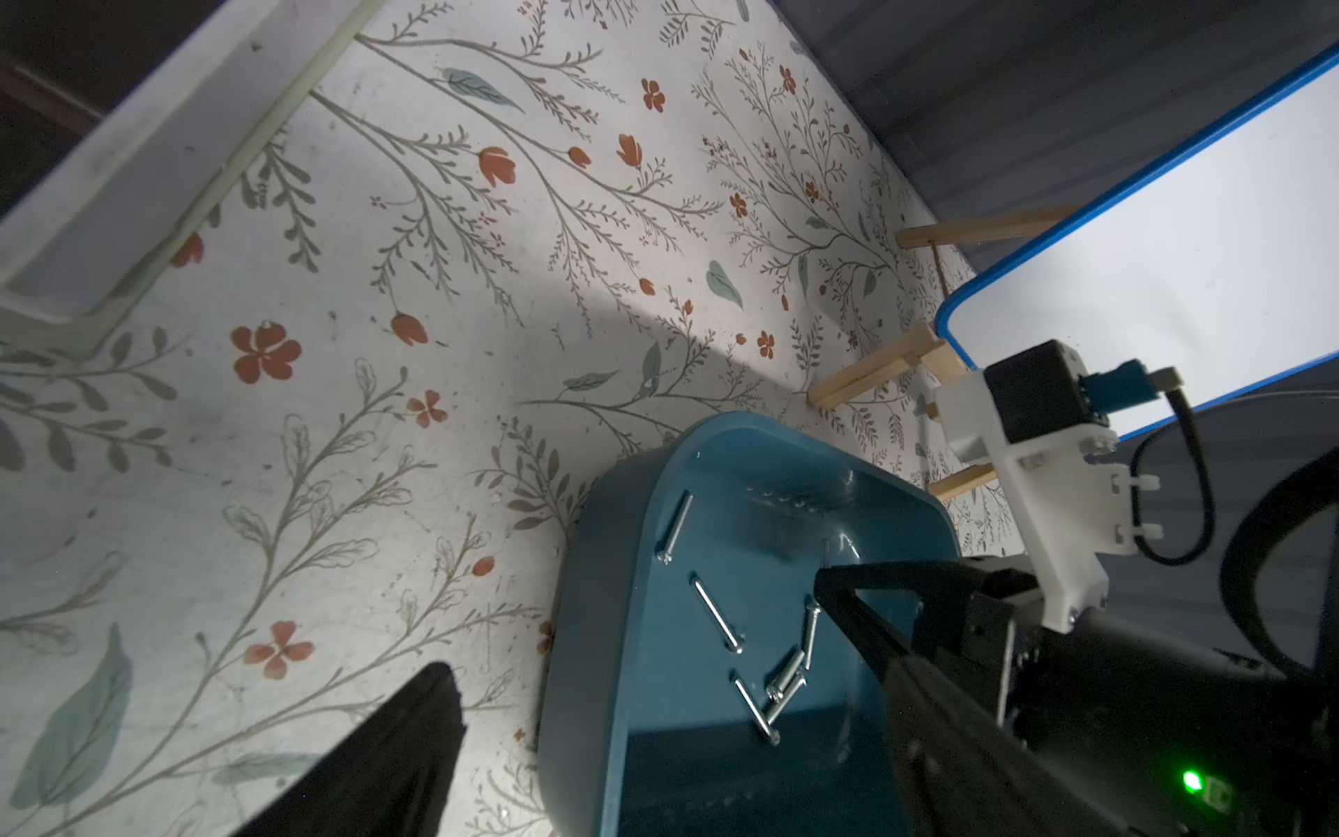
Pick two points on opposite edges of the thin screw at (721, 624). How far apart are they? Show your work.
Actual size ≈ 4.4 cm
Edges: (689, 580), (741, 651)
Apparent size = √((741 − 689)² + (651 − 580)²) = 88 px
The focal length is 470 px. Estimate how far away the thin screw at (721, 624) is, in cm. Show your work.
Depth = focal length × actual size ÷ apparent size = 470 × 4.4 ÷ 88 = 23.5 cm
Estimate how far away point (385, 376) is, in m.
0.152
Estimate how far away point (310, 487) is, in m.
0.137
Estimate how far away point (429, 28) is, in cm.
17.4
